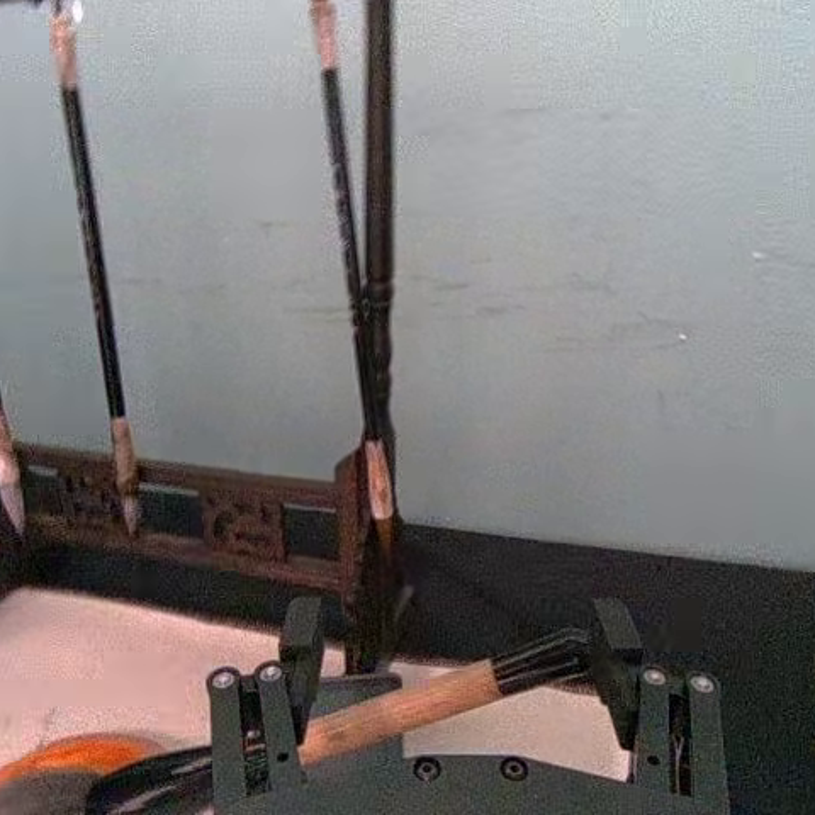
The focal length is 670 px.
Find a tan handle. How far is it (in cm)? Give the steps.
Location: (359, 725)
Endpoints: (389, 692), (403, 733)
Size in pixels = √((403 - 389)² + (733 - 692)²) = 43 px
True size ≈ 1.4 cm
Distance = focal length × true size / size in pixels = 670 × 1.4 / 43 = 21.8 cm
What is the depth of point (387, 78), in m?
0.264
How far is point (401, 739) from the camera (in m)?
0.262
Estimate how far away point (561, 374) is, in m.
0.449
